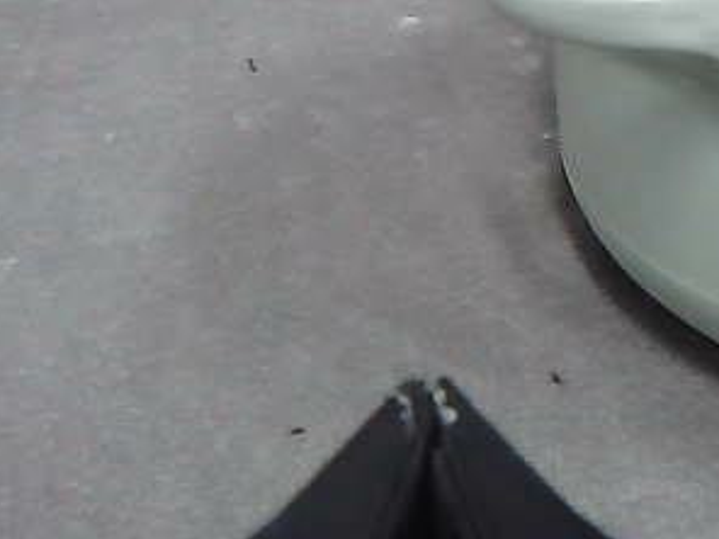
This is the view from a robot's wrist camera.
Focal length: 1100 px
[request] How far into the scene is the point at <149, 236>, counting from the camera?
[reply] ~40.7 centimeters
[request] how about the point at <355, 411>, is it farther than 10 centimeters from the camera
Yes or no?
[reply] Yes
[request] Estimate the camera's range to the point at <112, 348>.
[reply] ~35.8 centimeters
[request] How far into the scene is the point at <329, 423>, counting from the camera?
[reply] ~31.3 centimeters
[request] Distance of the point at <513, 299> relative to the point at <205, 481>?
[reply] ~10.7 centimeters
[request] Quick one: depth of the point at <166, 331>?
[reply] ~36.0 centimeters
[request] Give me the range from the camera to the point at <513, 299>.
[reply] ~34.0 centimeters
